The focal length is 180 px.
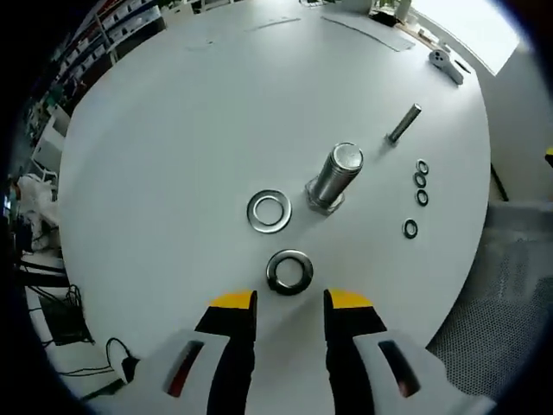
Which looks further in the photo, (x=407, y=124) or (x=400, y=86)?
(x=400, y=86)

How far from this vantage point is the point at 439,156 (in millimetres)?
176

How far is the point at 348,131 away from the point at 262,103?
0.102 m

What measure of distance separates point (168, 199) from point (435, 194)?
0.947 ft

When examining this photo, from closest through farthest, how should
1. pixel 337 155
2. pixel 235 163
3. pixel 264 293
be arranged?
pixel 337 155, pixel 264 293, pixel 235 163

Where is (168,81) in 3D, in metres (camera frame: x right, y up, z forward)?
(-0.200, 0.216, 0.201)

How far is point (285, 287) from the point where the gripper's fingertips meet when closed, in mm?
15

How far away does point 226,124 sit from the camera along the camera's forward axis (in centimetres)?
17.4

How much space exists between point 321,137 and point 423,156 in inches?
5.32

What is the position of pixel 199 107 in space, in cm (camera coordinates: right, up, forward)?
(-10.8, 12.6, 18.1)

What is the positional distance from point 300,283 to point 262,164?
0.107m

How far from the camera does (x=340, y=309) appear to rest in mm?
79

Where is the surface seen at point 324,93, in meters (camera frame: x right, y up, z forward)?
(0.046, 0.143, 0.190)

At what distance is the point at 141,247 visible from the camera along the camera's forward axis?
0.453 feet

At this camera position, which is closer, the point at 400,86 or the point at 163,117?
the point at 163,117

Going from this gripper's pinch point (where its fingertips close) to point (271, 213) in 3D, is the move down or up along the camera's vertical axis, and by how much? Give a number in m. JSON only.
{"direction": "up", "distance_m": 0.047}

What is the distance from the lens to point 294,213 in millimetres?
151

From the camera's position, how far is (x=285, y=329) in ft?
0.416

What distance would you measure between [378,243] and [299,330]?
0.102 meters

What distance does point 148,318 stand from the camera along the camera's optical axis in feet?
0.393

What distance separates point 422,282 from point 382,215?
0.282 ft

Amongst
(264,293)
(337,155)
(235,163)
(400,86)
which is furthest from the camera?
(400,86)

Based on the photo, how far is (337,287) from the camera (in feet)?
0.449

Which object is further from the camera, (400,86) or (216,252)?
(400,86)

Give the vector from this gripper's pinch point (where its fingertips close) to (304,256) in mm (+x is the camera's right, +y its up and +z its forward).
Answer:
(17, 13, 18)

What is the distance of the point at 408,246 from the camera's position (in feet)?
0.478

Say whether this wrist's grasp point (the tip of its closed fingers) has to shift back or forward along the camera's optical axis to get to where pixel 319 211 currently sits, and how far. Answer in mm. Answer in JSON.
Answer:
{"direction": "forward", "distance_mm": 28}
